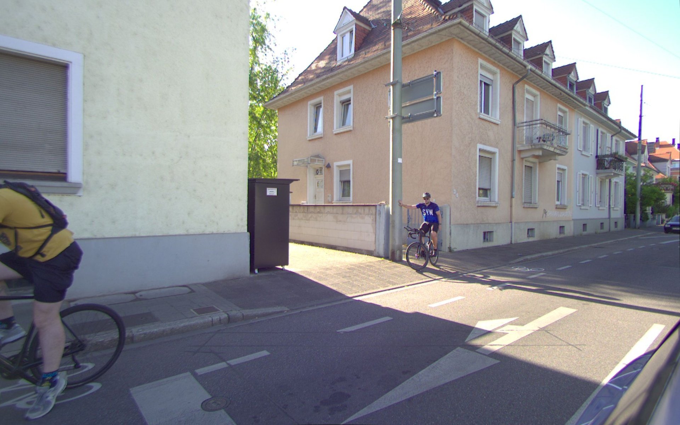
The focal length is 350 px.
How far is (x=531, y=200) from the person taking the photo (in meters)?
16.5

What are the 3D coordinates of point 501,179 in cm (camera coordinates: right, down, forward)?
(682, -117, 1444)

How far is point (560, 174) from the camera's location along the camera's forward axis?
739 inches

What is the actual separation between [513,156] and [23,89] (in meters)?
15.8

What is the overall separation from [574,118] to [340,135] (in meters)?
13.9

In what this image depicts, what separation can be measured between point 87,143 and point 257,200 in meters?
3.06

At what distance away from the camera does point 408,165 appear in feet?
44.5

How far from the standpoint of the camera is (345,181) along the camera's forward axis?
17028 millimetres

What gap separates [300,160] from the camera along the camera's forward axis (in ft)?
60.2

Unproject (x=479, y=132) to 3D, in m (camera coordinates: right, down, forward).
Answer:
(5.40, -2.74, 13.22)

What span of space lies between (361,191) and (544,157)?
9140mm

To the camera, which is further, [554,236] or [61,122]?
[554,236]

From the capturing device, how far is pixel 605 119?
23.6m

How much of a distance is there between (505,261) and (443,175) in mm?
3539

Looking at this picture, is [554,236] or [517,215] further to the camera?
[554,236]

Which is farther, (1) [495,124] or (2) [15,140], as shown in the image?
(1) [495,124]

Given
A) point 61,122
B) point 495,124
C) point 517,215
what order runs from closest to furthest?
point 61,122
point 495,124
point 517,215

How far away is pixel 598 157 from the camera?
2325 cm

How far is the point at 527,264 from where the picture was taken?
391 inches

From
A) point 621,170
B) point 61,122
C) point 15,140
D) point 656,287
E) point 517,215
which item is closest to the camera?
point 15,140

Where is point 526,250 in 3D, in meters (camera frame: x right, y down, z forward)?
(6.65, 1.41, 12.20)

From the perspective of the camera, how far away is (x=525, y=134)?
51.7 ft

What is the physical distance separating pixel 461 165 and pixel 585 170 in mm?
14236
